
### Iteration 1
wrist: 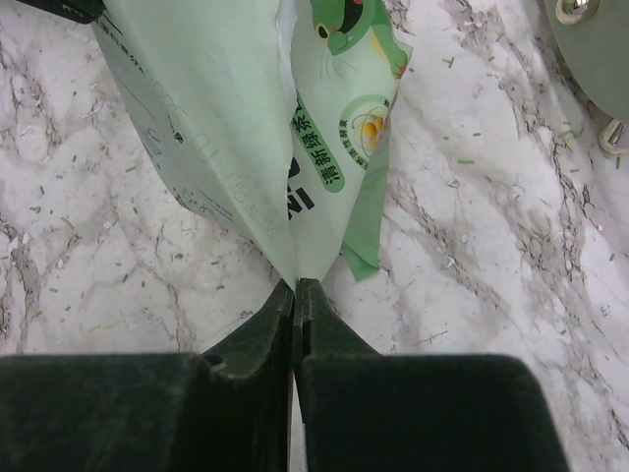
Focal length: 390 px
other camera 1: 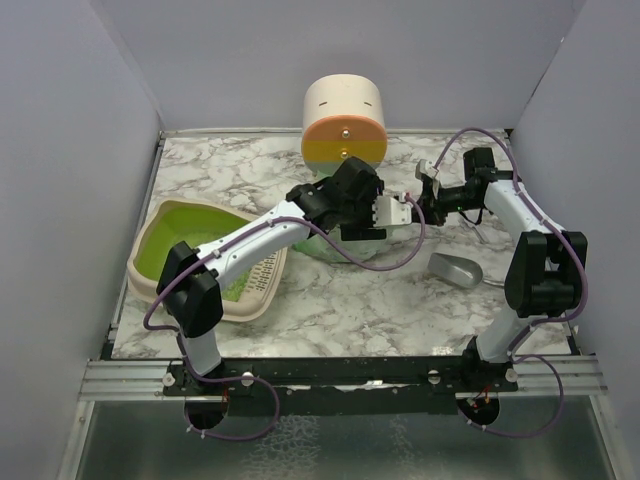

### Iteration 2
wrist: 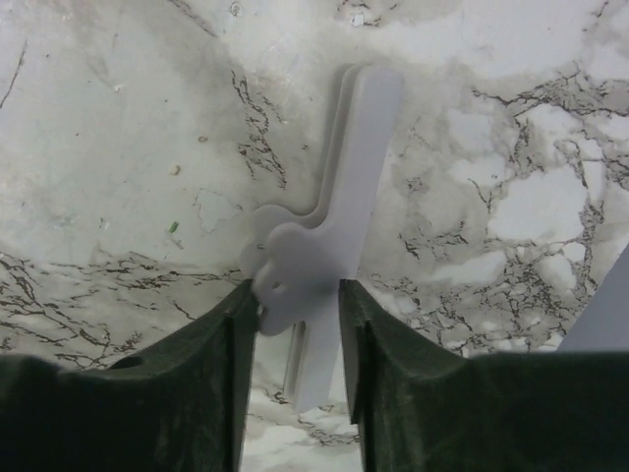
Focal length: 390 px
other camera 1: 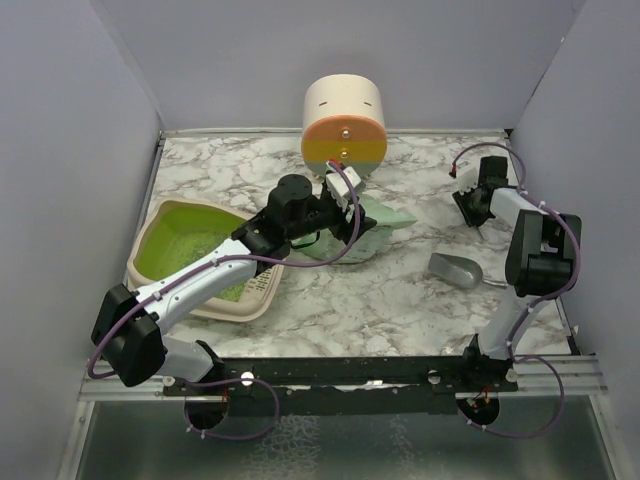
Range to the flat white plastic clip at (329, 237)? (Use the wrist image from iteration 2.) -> 14.8 cm
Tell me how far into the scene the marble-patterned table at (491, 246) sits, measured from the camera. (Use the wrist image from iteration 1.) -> 27.2 cm
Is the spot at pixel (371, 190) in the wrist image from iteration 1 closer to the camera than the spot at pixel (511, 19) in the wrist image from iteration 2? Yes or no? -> No
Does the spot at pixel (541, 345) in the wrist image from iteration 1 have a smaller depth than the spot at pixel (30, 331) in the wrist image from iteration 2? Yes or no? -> No
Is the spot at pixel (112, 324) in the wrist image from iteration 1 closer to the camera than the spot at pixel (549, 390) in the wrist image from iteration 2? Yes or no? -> No
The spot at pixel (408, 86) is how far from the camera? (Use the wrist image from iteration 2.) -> 14.2 cm
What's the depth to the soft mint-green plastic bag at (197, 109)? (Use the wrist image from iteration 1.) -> 12.5 cm
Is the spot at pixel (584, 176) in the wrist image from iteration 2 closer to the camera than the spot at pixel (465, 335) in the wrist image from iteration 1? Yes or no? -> Yes
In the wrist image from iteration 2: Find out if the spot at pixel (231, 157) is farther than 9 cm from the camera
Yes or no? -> Yes
